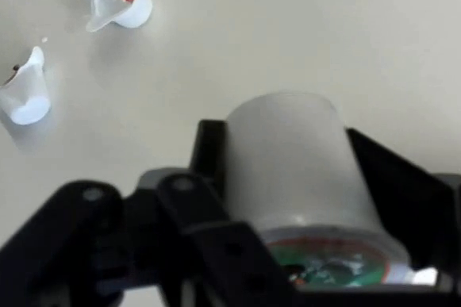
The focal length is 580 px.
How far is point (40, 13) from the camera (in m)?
0.418
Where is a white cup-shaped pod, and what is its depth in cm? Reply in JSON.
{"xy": [22, 94], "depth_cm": 37.3}
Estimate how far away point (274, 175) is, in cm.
13.8
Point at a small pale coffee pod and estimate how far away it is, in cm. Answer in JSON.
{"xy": [121, 0], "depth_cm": 35.4}
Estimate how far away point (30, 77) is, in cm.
37.9
